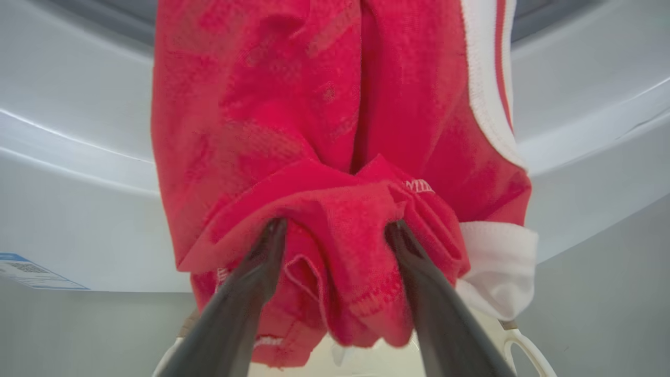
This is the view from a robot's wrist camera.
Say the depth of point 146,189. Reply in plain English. Around 15.6 cm.
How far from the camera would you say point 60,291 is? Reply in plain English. Looks like 30.9 cm.
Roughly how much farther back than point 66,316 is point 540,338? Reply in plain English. About 8.5 cm further away.
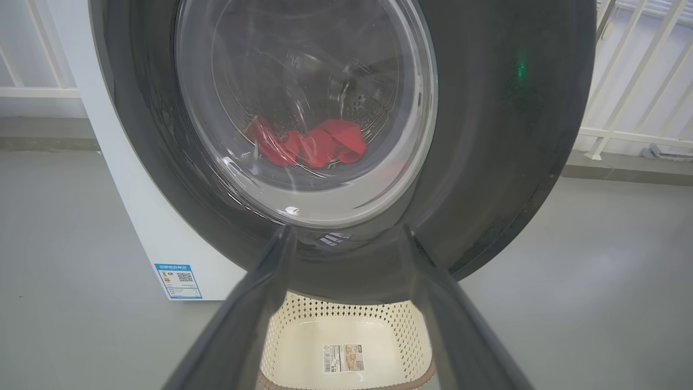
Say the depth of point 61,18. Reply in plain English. Around 28.4 cm.
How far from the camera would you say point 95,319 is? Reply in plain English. Looks like 54.8 cm.
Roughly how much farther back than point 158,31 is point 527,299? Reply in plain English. About 37.1 cm further away.
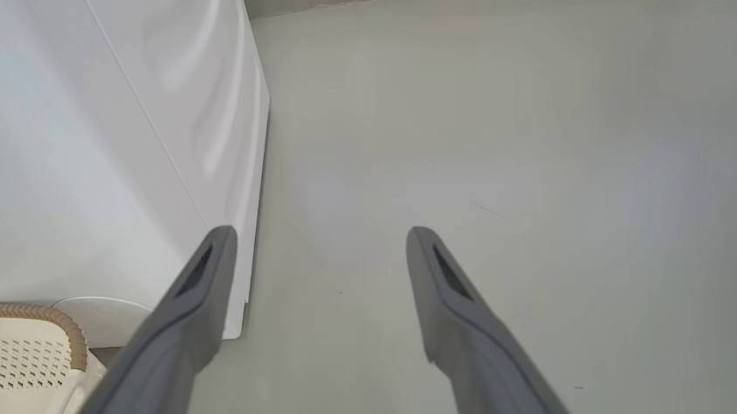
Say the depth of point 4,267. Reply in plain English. Around 30.2 cm.
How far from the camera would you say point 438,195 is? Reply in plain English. Looks like 55.9 cm.
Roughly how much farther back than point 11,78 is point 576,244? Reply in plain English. About 32.3 cm further away.
